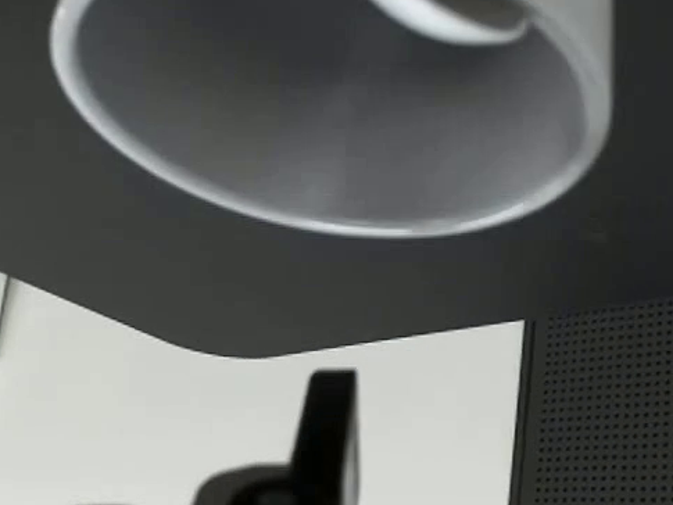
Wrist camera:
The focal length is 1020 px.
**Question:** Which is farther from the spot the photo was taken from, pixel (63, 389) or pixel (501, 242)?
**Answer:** pixel (63, 389)

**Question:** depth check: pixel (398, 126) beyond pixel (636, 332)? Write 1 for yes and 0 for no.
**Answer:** 0

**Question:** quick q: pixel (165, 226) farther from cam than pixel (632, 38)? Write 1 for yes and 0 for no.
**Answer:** 1

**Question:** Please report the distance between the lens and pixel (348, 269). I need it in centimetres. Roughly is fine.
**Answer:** 55

